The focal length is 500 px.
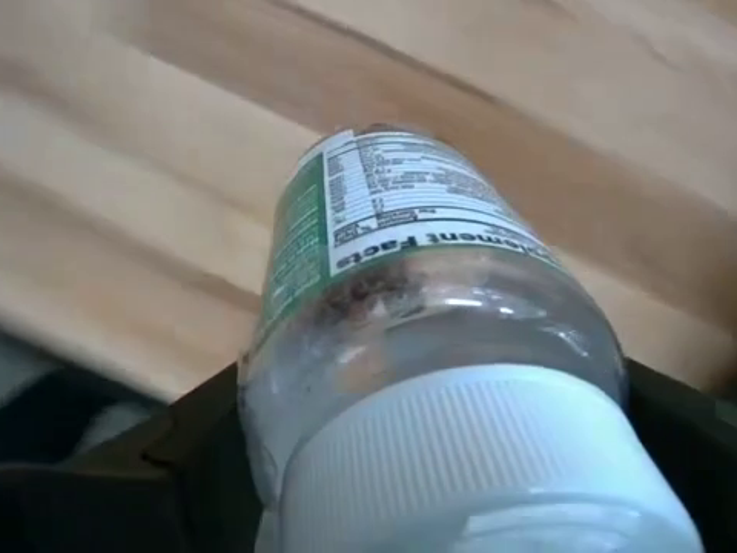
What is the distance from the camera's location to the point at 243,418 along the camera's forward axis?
74 mm

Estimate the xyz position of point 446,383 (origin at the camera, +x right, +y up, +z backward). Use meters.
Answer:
(0.009, -0.013, -0.059)

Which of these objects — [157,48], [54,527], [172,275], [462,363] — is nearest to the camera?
[54,527]

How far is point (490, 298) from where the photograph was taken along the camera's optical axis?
0.230 ft

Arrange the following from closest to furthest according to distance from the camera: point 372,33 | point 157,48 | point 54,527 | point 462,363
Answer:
point 54,527 → point 462,363 → point 372,33 → point 157,48

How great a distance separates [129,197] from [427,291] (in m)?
0.231

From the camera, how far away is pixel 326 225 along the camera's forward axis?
8.9cm

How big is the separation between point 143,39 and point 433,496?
0.231 metres

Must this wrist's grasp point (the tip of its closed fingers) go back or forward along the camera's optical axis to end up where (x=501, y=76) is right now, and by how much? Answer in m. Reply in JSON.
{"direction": "forward", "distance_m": 0.082}

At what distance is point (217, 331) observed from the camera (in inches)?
10.92

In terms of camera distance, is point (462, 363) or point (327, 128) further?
point (327, 128)

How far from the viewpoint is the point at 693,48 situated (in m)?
0.173

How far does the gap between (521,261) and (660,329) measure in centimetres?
18.6

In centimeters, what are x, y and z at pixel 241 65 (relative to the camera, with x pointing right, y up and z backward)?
(-5.4, 9.0, -21.2)

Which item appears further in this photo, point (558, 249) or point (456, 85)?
point (558, 249)

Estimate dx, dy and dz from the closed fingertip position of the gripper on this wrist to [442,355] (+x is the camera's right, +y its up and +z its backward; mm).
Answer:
(-3, 8, 43)

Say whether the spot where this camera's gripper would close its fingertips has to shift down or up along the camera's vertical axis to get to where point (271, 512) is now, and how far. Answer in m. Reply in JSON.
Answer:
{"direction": "down", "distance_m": 0.018}

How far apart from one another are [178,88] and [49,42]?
0.201 ft

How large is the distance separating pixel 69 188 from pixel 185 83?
92 mm

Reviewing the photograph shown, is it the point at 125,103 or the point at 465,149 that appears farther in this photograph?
the point at 125,103

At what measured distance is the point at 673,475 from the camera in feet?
0.217

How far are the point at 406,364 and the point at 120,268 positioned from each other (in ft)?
0.827

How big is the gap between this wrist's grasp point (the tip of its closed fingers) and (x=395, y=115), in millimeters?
130

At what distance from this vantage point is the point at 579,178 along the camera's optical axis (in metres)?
0.201

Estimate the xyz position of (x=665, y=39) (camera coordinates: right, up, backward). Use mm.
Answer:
(106, 85, -173)

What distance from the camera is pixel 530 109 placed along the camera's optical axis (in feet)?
0.636

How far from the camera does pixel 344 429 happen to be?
6.0cm
